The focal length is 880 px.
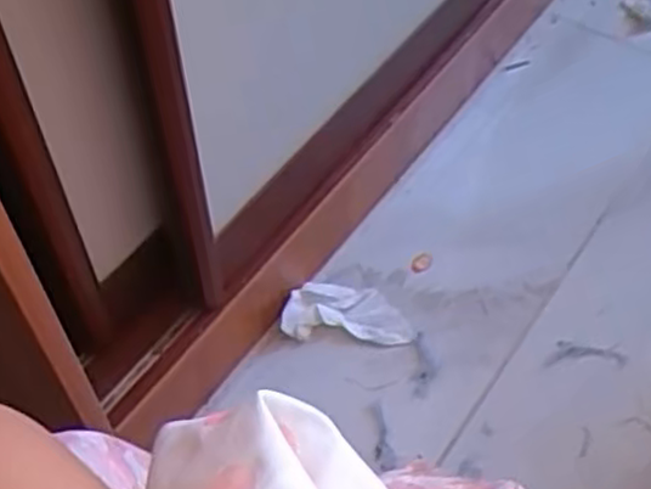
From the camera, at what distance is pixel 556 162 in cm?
89.9

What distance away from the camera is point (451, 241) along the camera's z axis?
2.809ft

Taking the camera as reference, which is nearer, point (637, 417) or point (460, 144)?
point (637, 417)

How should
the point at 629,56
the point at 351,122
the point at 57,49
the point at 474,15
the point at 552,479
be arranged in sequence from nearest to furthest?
the point at 57,49 → the point at 552,479 → the point at 351,122 → the point at 474,15 → the point at 629,56

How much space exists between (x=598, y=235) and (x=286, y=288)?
0.998 feet

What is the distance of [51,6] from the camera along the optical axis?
585 mm

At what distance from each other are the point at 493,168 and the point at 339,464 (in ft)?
2.26

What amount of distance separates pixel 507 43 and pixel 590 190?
200mm

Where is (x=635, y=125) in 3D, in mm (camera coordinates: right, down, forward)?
(325, -122, 928)

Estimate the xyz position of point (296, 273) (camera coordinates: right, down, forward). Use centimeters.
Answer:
(-2.5, 2.7, 79.8)

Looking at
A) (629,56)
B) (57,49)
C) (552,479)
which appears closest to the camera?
(57,49)

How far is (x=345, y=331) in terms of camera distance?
0.80 metres

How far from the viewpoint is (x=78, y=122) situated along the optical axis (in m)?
0.70

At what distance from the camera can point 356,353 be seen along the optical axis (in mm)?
783

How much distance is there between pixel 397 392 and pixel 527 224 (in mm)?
225

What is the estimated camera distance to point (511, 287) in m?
0.82

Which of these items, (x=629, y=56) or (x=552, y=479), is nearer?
(x=552, y=479)

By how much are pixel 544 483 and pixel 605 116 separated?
0.42m

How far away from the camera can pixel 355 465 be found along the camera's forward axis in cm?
25.0

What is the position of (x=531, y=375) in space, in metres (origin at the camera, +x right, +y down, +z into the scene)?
(0.179, 0.114, 0.756)

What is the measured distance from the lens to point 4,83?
1.601 ft

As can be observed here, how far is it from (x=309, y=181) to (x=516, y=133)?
0.974 feet
